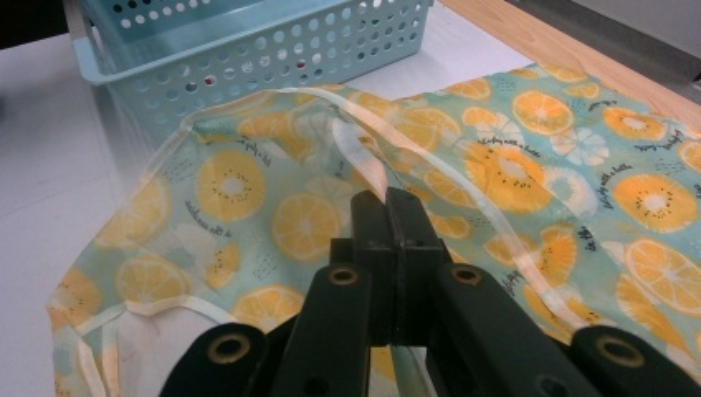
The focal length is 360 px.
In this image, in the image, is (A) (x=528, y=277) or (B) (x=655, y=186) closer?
(A) (x=528, y=277)

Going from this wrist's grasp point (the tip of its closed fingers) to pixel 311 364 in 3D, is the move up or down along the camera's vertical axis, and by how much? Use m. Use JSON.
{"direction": "down", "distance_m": 0.017}

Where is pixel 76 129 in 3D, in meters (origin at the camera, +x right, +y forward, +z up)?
(-0.247, 0.323, 0.062)

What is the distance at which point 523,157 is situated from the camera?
278mm

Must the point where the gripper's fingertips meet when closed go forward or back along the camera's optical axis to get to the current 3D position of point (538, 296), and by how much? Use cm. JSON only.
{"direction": "forward", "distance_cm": 9.6}

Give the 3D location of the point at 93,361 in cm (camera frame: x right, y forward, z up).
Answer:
(-14.9, 20.8, -9.5)

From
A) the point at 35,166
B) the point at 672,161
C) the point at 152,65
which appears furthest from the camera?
the point at 35,166

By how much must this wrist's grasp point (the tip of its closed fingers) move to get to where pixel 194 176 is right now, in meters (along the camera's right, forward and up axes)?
(-0.103, 0.104, 0.020)

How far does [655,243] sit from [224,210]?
11.02 inches

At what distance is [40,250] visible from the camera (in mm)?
252

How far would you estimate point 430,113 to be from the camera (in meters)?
0.304

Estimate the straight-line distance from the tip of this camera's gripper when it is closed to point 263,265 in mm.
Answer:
141

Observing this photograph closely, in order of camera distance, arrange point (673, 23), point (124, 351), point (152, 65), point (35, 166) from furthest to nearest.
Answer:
point (673, 23)
point (35, 166)
point (152, 65)
point (124, 351)

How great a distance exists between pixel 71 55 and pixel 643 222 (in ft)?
1.821

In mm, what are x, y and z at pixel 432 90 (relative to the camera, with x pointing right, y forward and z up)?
(77, 335, 101)

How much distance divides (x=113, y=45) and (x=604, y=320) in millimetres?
458

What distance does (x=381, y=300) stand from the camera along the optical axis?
0.262ft

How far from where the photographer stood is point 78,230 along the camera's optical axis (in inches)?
10.26

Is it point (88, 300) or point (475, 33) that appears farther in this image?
point (475, 33)

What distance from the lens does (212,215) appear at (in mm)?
224

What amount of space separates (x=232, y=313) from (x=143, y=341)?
5.4 cm

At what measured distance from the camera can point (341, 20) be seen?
0.291 m

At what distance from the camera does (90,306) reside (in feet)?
0.710

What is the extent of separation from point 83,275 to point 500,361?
241mm

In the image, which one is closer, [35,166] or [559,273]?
[559,273]

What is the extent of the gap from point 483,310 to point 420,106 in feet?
0.885

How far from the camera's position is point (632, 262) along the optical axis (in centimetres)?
22.7
